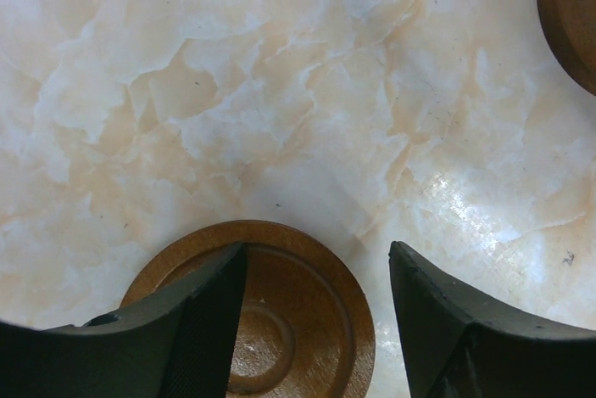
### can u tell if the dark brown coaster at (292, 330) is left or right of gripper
left

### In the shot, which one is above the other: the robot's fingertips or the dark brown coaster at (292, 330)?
the robot's fingertips

